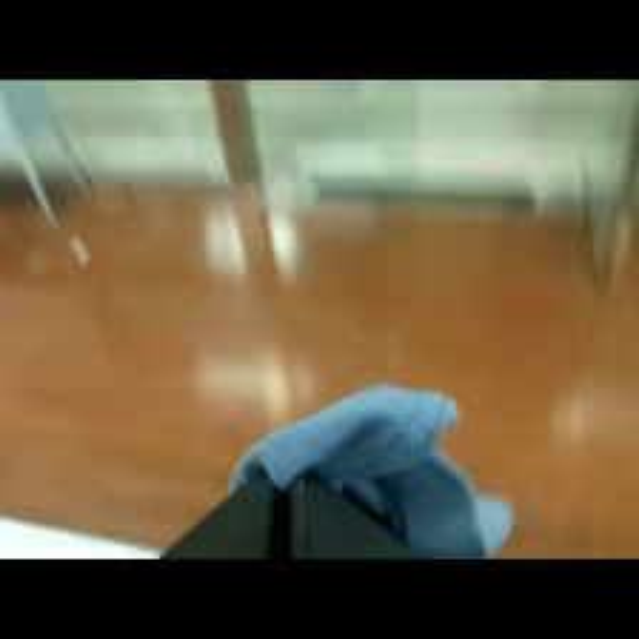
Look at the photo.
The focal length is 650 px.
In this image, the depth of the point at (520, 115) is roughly 934 mm.
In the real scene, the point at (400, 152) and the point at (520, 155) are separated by 177 mm, point to point.
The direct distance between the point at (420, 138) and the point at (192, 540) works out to 967 mm.
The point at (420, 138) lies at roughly 1000 mm from the camera.
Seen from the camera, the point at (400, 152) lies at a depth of 1025 mm.
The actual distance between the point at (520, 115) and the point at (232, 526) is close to 944 mm.
